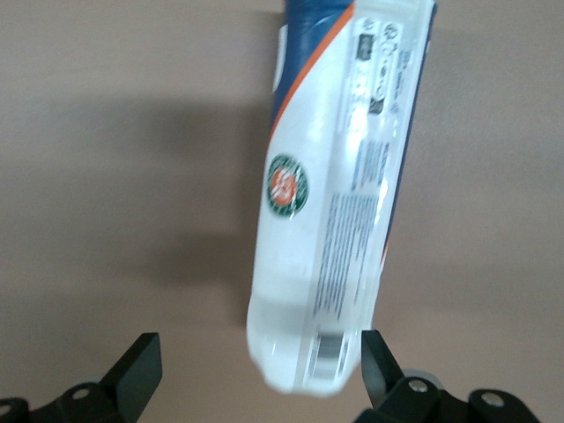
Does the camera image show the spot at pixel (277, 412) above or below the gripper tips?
Below.
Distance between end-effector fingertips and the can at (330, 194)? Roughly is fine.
Approx. 8 centimetres.
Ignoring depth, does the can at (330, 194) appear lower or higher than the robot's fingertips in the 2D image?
Higher.
